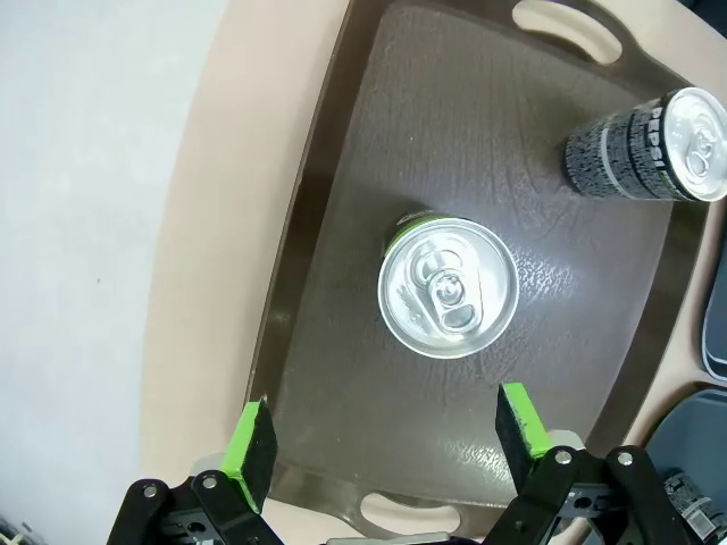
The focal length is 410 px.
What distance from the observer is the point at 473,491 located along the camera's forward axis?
0.298m

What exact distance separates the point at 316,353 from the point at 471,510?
191 millimetres

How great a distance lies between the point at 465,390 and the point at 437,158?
159 mm

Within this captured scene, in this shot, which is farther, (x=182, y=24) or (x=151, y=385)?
(x=151, y=385)

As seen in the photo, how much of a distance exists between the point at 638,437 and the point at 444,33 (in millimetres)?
366

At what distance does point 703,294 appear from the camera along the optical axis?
0.264 meters

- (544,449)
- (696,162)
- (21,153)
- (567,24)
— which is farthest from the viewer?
(21,153)

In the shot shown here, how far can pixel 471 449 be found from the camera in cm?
28.8

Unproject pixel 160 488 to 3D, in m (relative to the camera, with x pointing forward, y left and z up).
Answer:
(0.085, 0.051, -0.053)

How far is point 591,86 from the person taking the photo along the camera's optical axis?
0.234 metres

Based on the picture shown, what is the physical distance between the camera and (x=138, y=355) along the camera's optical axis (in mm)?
285

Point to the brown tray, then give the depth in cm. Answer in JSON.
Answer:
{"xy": [341, 170], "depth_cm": 25.0}

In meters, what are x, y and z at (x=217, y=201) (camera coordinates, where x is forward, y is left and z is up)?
(0.259, 0.097, 0.051)

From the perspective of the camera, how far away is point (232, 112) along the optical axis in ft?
0.812

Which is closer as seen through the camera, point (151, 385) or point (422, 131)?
point (422, 131)

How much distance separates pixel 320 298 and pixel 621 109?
0.253 metres

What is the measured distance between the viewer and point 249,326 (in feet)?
0.905

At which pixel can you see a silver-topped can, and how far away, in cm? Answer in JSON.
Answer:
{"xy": [449, 286], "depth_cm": 14.6}

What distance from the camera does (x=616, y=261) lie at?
257mm
